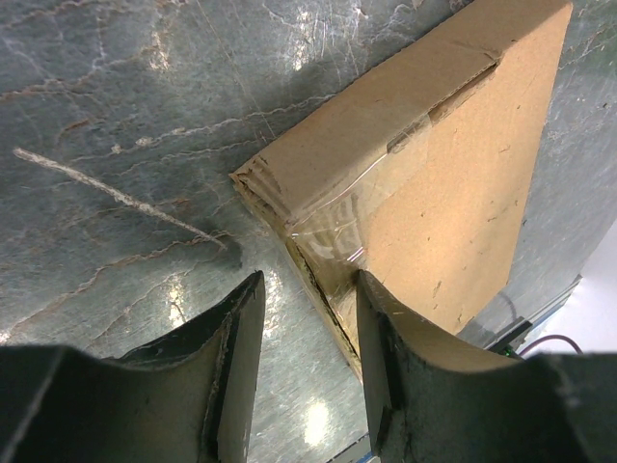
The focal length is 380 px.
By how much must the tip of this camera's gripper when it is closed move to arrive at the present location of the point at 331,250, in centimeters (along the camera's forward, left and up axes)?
(-2.5, -0.8, 1.4)

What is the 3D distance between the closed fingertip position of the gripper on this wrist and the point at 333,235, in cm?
3.5

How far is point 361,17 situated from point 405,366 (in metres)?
0.109

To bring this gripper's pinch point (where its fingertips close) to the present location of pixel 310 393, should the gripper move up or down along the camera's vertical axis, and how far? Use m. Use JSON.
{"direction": "down", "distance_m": 0.089}

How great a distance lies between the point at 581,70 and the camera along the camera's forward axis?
0.798ft

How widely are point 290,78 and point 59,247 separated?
3.29 inches

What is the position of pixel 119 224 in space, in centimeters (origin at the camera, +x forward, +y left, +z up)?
(11.0, 5.7, 0.2)

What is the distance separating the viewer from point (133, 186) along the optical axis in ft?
0.351

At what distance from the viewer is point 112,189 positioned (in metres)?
0.104

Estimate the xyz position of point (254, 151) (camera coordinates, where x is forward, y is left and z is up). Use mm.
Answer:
(126, 20, 27)

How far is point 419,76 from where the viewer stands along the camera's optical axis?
126 mm

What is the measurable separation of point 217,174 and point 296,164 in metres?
0.027

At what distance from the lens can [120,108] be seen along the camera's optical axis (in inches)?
3.72

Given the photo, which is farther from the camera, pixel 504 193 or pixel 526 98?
pixel 504 193

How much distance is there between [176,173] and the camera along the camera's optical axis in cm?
11.3

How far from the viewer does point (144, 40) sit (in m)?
0.090

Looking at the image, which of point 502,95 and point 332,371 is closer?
point 502,95

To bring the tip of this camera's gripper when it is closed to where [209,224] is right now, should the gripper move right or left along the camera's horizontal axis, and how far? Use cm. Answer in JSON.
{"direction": "left", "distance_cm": 3.4}

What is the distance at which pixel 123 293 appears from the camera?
0.124 meters

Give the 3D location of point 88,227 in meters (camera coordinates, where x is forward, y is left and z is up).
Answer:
(0.105, 0.064, 0.001)

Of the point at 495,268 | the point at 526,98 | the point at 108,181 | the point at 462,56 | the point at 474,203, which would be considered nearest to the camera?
the point at 108,181

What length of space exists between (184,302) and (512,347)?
58.0 cm

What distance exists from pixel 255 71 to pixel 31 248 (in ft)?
0.257

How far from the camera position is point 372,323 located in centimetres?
10.4

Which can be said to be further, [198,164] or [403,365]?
[198,164]

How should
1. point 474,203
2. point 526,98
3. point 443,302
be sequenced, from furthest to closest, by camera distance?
point 443,302 > point 474,203 > point 526,98
